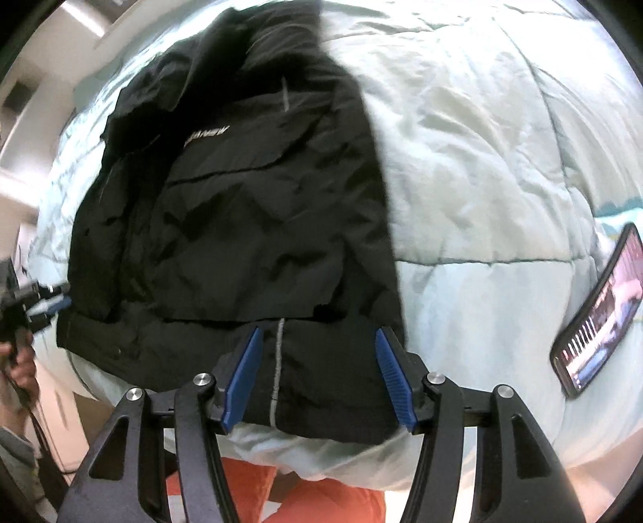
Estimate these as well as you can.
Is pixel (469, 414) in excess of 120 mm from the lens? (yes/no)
no
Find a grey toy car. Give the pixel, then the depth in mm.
I can't tell, because I don't see any grey toy car.
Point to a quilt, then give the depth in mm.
(482, 161), 155 mm
